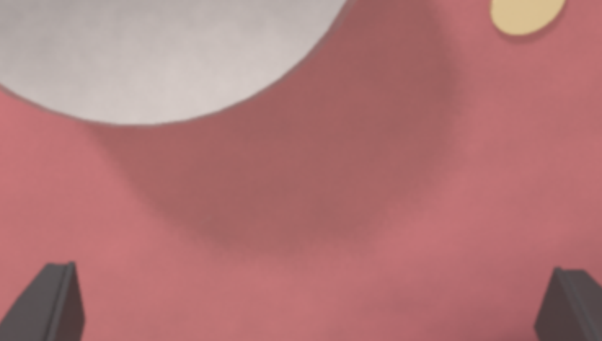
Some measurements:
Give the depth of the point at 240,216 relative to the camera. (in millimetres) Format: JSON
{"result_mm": 215}
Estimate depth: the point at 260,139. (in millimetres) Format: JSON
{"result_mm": 197}
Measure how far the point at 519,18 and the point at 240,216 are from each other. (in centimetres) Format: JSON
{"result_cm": 9.1}
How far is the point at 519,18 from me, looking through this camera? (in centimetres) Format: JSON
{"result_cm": 18.6}
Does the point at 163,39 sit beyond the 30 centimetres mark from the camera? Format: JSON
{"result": false}
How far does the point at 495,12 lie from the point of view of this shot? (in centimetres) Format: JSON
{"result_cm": 18.3}
